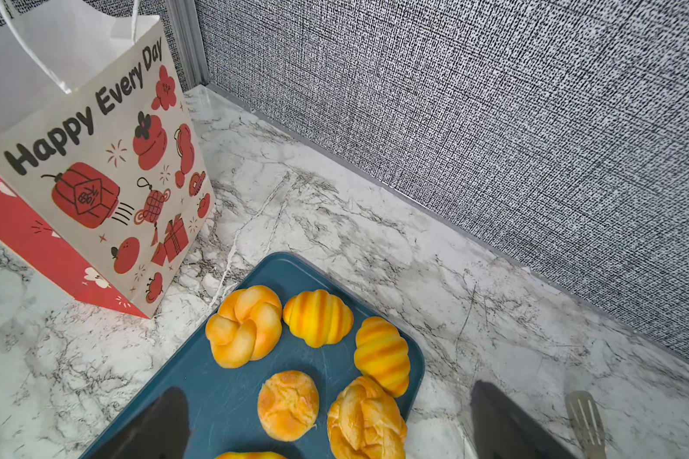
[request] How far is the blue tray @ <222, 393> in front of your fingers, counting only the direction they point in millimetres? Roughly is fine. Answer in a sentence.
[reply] The approach depth from the fingertips to the blue tray is about 171 mm.
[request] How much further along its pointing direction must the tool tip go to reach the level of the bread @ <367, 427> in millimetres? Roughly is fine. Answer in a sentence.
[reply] Moving straight along its axis, the tool tip reaches the level of the bread @ <367, 427> after 133 mm.
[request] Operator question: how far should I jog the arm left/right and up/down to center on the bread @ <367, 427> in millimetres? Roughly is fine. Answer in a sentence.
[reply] The lateral and vertical move bringing the gripper in line with the bread @ <367, 427> is 39 mm to the right and 218 mm down.
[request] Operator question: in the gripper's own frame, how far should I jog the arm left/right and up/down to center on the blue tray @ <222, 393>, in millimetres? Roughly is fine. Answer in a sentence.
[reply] To line the gripper up with the blue tray @ <222, 393> in its own frame, it should move 129 mm to the left and 220 mm down.
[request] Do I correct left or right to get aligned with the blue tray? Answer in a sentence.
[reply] Aligning the TCP with the blue tray requires a shift to the left.
